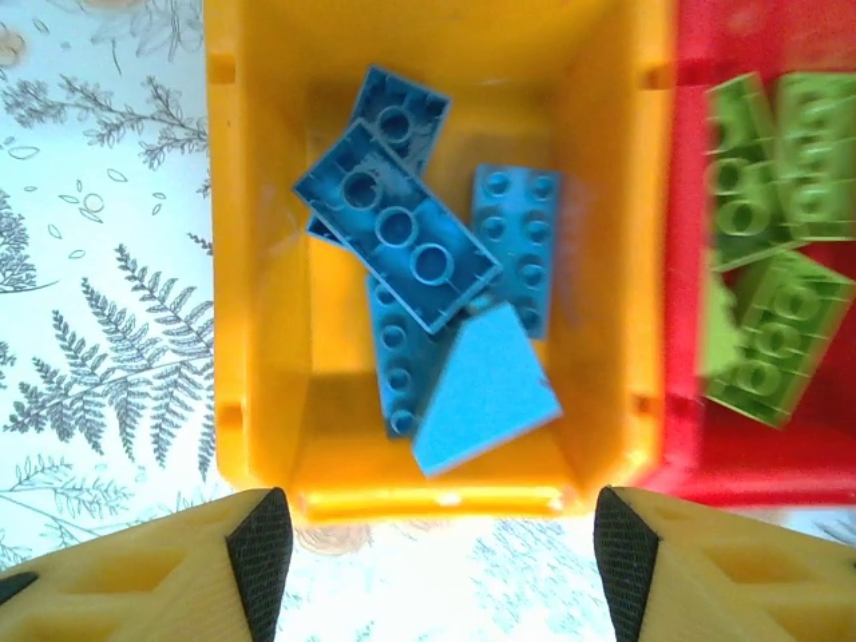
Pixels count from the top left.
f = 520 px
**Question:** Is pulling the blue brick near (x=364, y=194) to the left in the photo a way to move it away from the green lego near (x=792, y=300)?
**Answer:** yes

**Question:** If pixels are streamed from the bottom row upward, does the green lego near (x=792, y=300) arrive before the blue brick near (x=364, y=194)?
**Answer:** yes

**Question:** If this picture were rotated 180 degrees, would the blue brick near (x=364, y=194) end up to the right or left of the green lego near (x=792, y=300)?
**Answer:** right

